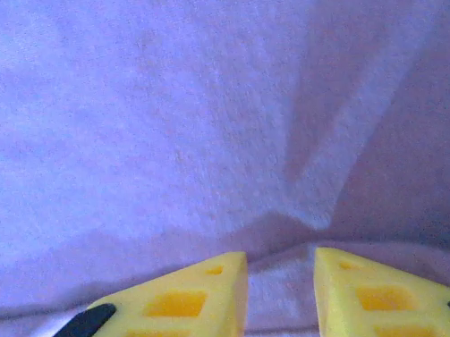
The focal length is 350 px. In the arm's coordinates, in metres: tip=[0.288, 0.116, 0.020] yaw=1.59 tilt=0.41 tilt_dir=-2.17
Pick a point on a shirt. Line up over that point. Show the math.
Shirt: pixel (214, 80)
Spot straight below the gripper: (290, 252)
Error right in the picture ≈ -0.020 m
Error up in the picture ≈ 0.049 m
Picture right, in the arm's axes = (cos(yaw), sin(yaw)) = (cos(1.59), sin(1.59)) = (-0.019, 1.000)
Picture up, in the arm's axes = (-sin(yaw), cos(yaw)) = (-1.000, -0.019)
Move = error right × picture right + error up × picture up = -0.020 × (-0.019, 1.000) + 0.049 × (-1.000, -0.019) = (-0.049, -0.021) m
Goal = tip + move = (0.288, 0.116) + (-0.049, -0.021) = (0.239, 0.095) m
Distance to move = √((-0.049)² + (-0.021)²) = 0.053 m
Lined up already (within 0.02 m)? 0.053 ≥ 0.02, so no
